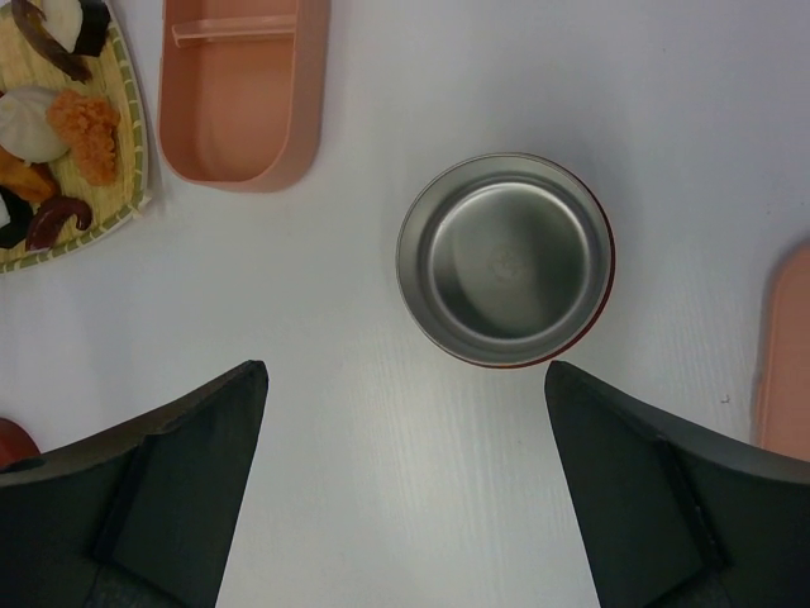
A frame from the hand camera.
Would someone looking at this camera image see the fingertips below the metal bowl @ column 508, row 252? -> Yes.
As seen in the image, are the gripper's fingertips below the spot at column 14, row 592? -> No.
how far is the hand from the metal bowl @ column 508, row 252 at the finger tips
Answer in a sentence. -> The Euclidean distance from the gripper fingertips to the metal bowl @ column 508, row 252 is 17.0 cm.
